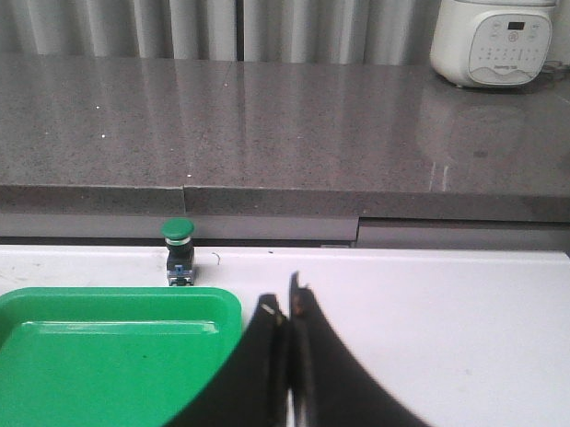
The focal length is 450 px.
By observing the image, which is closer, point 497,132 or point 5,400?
point 5,400

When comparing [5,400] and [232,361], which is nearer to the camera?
[232,361]

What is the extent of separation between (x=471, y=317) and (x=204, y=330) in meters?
0.298

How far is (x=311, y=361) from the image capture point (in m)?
0.081

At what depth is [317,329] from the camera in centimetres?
9.2

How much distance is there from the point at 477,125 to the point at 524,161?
143 millimetres

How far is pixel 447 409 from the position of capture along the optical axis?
420 millimetres

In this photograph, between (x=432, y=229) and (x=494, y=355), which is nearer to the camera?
(x=494, y=355)

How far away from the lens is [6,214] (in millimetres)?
585

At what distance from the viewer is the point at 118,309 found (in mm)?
488

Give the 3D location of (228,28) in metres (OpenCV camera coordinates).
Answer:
(-0.139, -0.459, 1.115)

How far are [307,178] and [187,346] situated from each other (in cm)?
25.9

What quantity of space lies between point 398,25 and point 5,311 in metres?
1.051

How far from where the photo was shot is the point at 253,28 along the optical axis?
1.118 metres

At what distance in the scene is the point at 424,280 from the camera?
1.876 feet

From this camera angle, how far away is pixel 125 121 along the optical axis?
741 mm

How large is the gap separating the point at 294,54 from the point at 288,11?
0.101 meters

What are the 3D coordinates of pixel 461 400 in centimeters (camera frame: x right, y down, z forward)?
(16.3, 17.3, 42.9)

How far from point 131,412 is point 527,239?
0.533 meters

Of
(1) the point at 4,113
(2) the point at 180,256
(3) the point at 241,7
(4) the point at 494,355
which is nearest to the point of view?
(4) the point at 494,355

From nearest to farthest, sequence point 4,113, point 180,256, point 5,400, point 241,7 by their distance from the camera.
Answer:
point 5,400 < point 180,256 < point 4,113 < point 241,7

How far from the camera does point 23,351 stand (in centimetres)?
45.4

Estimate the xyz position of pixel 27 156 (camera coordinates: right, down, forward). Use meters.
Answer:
(-0.351, -0.077, 0.616)
